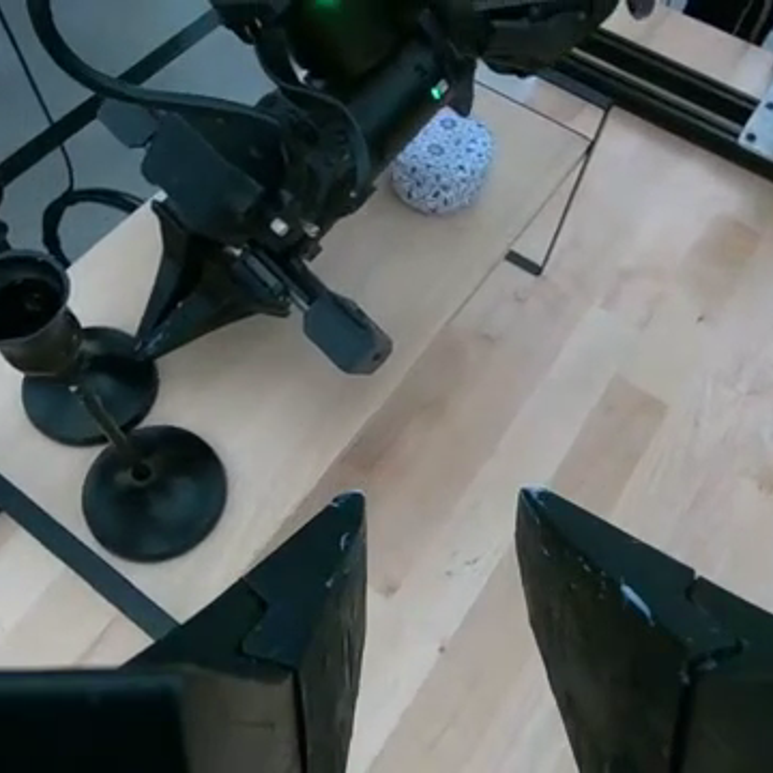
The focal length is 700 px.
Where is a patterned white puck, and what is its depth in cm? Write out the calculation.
Position in the image: (445, 159)
Edge pixels: (411, 206), (484, 124)
Span in the image = √((484 - 411)² + (206 - 124)²) = 110 px
Actual span ≈ 6.4 cm
Distance from the camera = focal length · actual span / span in the image = 700 · 6.4 / 110 = 40.7 cm
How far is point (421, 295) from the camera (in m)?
0.40
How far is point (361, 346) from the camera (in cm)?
31.1
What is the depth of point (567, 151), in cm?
46.3
